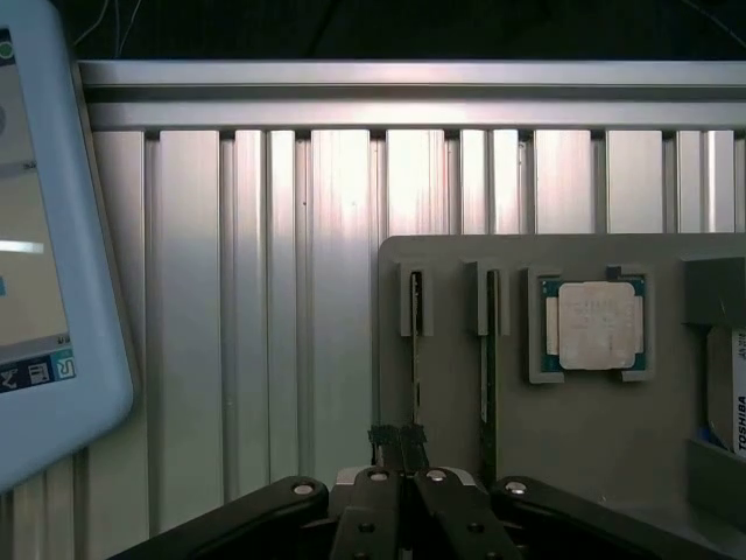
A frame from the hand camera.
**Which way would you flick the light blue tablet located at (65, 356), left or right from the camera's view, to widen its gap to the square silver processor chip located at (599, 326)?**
Left.

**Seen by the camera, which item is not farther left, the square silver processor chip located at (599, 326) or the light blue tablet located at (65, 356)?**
The square silver processor chip.

